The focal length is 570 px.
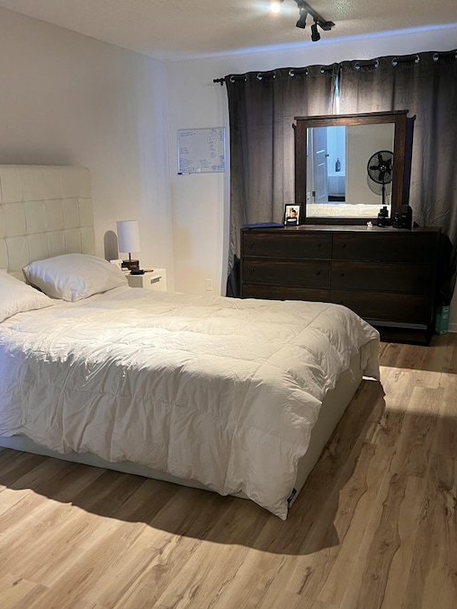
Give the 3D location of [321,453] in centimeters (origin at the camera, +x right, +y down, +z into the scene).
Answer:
(48, 76, 292)

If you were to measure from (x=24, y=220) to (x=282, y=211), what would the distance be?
8.03 ft

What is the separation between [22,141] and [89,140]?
777 mm

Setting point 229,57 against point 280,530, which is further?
point 229,57

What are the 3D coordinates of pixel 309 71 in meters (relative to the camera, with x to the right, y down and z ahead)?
(0.70, -2.02, 4.97)

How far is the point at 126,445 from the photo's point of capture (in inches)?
102

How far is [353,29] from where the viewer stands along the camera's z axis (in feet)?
14.8

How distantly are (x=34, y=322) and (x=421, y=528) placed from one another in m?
2.18

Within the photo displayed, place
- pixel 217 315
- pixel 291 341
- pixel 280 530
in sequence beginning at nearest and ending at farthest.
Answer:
pixel 280 530 → pixel 291 341 → pixel 217 315

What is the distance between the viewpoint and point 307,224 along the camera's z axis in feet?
17.0

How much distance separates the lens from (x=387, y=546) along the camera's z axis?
2.20 m

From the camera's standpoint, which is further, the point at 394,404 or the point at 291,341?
the point at 394,404

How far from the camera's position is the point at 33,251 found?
3.83 metres

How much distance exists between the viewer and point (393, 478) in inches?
106

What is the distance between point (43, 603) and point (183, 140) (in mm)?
4600

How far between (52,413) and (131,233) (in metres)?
2.23

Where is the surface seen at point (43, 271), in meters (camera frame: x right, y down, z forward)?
(-1.22, -0.22, 3.72)

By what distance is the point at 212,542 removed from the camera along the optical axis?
7.31ft

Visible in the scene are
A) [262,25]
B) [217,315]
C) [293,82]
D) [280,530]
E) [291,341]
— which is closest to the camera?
[280,530]

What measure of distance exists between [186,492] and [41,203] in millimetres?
2288

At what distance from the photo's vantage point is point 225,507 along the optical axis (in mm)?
2459

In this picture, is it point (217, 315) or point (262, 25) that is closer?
point (217, 315)

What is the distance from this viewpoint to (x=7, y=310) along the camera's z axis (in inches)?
124
